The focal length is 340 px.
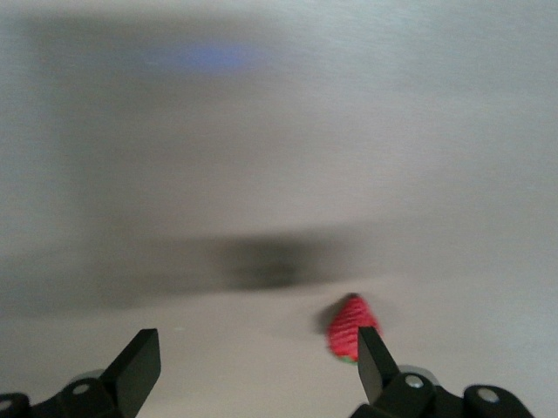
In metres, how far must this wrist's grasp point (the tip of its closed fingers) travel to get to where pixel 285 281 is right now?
0.04

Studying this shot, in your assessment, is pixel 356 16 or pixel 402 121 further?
pixel 402 121

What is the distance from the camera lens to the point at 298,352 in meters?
0.22

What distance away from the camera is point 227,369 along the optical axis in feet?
0.73

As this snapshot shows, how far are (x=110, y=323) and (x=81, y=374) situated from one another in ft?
0.17

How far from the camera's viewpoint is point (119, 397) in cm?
11.2

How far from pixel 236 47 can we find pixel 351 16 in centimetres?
4.7

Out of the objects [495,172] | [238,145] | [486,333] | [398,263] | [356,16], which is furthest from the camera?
[486,333]

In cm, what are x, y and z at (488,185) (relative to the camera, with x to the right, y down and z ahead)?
(11.0, -1.3, 17.7)

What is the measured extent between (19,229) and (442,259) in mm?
224

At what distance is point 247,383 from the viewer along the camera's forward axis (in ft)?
0.76

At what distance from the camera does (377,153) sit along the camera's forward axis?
0.16m

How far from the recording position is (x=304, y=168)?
0.16 meters

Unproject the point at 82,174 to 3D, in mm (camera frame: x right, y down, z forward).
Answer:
(-89, -16, 150)

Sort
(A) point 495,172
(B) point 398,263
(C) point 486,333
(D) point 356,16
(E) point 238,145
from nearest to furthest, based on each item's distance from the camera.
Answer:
1. (D) point 356,16
2. (E) point 238,145
3. (A) point 495,172
4. (B) point 398,263
5. (C) point 486,333

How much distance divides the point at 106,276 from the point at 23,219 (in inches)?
1.84

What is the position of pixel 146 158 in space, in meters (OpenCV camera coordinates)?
(-0.060, -0.023, 0.150)

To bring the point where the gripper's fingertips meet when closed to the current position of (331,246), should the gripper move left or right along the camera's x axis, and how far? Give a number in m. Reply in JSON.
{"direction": "right", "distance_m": 0.039}

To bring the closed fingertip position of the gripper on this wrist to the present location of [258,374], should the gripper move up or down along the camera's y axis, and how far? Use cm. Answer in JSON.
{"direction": "down", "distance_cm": 5.2}

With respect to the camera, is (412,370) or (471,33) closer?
(471,33)

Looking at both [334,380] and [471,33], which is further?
[334,380]

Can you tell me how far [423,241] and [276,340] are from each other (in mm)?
108

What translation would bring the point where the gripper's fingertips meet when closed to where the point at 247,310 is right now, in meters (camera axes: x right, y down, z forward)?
(-0.009, 0.000, 0.037)

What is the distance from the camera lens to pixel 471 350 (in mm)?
240

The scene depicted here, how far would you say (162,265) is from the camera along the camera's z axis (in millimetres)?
179

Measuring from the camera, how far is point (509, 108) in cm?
15.7

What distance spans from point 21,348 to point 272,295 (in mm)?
148
